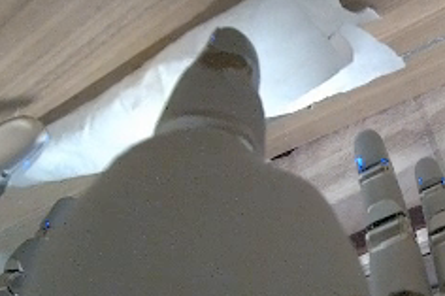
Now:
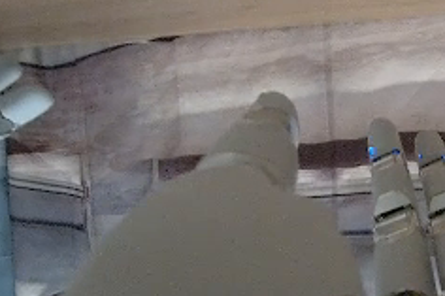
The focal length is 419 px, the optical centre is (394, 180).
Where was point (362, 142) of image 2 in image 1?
out of view
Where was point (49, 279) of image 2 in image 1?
out of view
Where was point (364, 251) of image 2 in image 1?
out of view
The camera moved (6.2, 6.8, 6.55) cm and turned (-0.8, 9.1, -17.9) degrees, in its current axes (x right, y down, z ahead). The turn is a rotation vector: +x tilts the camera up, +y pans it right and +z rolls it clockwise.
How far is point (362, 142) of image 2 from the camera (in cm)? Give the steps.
In image 1: out of view, so can't triangulate
Depth by eye ≈ 55.1 cm
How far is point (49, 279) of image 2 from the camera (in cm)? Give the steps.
In image 1: out of view, so can't triangulate
Depth by eye ≈ 72.0 cm
